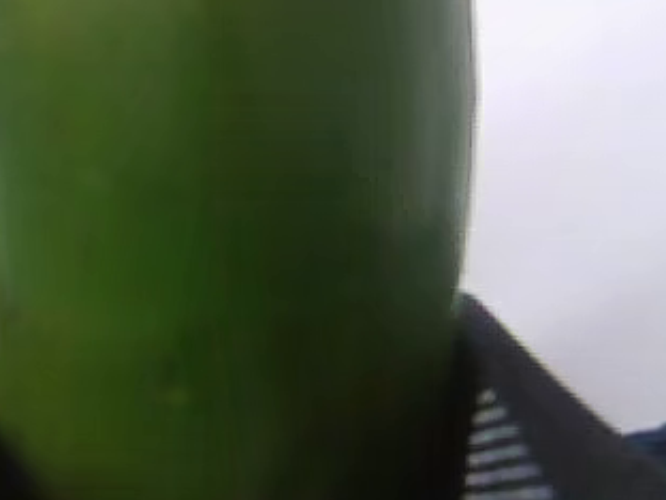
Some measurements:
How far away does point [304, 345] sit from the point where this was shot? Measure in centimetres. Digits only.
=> 8.6
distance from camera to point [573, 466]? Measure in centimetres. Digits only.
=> 8.6
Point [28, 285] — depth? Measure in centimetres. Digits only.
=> 8.4
